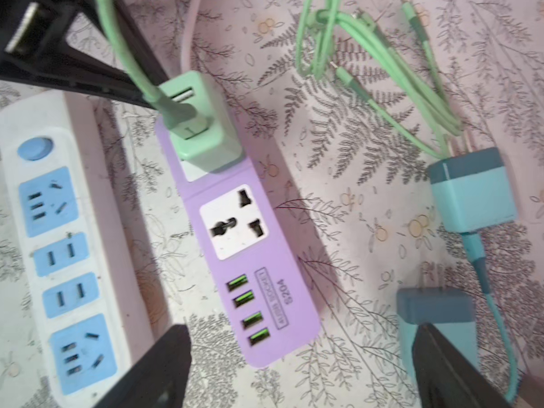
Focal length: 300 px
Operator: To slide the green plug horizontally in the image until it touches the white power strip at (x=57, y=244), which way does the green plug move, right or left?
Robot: left
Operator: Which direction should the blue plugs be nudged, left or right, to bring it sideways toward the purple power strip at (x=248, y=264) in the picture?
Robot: left
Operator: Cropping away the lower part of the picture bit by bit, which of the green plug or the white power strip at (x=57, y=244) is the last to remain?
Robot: the green plug
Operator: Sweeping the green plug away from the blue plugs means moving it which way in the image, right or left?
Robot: left
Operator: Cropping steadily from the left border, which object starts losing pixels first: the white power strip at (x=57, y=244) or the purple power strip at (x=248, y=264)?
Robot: the white power strip
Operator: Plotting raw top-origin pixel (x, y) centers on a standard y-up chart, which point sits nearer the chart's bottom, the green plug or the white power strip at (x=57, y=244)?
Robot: the green plug
